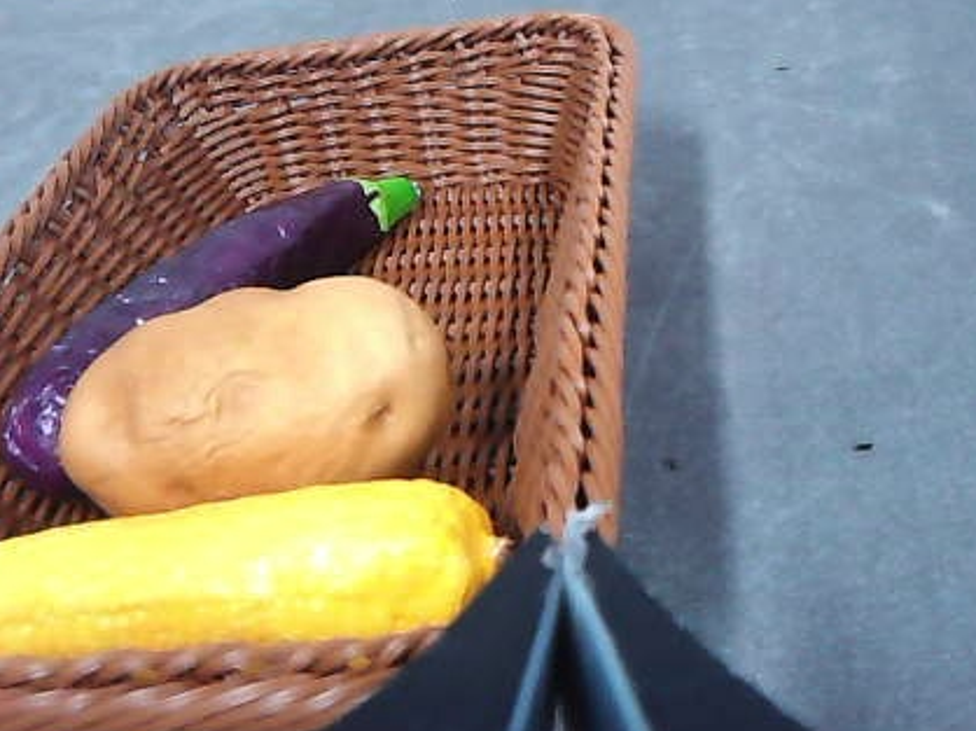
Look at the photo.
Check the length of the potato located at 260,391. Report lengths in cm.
approx. 8.9 cm
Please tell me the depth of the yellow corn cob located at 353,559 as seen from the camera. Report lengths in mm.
approx. 215 mm
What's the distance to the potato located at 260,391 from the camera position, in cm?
approx. 24.0 cm
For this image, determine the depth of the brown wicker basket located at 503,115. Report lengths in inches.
approx. 15.8 in
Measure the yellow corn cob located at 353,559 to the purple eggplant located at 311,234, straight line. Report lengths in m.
approx. 0.153 m
